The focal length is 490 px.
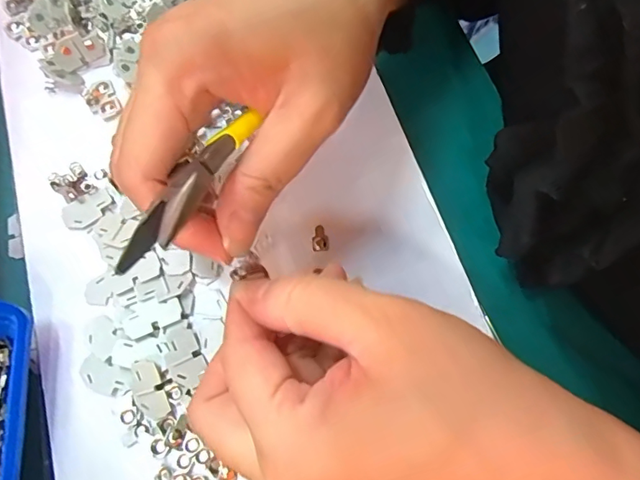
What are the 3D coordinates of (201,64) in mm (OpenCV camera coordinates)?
(-38, -55, 155)

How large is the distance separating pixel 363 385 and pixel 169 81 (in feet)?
0.36

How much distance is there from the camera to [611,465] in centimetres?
13.5

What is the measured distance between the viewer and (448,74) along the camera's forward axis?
256mm

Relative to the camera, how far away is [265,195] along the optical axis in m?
0.17

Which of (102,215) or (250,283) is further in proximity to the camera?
(102,215)

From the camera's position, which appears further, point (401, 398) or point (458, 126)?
point (458, 126)

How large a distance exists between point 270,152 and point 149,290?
10.5 cm

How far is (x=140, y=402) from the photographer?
0.720 feet

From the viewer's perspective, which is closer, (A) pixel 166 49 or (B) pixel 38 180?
(A) pixel 166 49

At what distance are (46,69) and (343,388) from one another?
248mm

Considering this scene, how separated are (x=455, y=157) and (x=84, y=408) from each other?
0.22 meters

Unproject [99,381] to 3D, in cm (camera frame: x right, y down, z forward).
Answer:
(-10.1, 6.5, 22.4)

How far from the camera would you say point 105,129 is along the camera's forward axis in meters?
0.27

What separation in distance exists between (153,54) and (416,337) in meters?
0.12

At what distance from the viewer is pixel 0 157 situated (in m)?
0.32

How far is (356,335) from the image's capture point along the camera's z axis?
0.14 m

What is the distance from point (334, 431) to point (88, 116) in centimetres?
22.8

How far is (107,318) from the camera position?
235 millimetres

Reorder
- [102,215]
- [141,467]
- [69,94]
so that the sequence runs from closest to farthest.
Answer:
[141,467], [102,215], [69,94]

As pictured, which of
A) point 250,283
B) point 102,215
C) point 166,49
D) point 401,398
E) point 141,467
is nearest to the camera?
point 401,398

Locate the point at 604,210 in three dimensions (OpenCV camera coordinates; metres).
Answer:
(0.104, -0.011, 0.178)

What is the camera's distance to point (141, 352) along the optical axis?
22.3 cm
